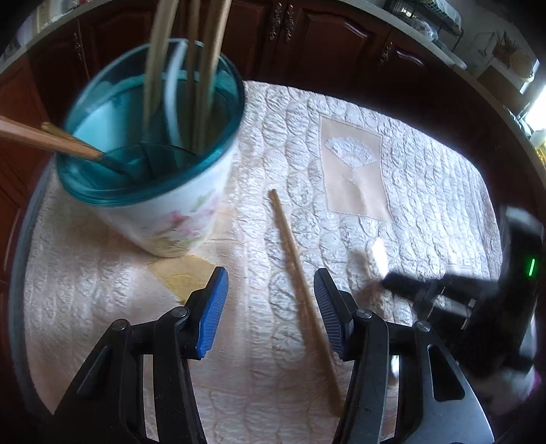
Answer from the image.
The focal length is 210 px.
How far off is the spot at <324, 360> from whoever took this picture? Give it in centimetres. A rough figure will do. around 15 centimetres
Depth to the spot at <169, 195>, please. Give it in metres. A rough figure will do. around 0.08 metres
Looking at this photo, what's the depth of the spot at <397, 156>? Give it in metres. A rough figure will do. around 0.27 metres
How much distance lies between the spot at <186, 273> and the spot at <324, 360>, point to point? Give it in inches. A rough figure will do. around 6 inches
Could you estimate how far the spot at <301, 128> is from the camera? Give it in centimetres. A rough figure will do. around 24 centimetres
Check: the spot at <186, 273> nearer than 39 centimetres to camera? yes
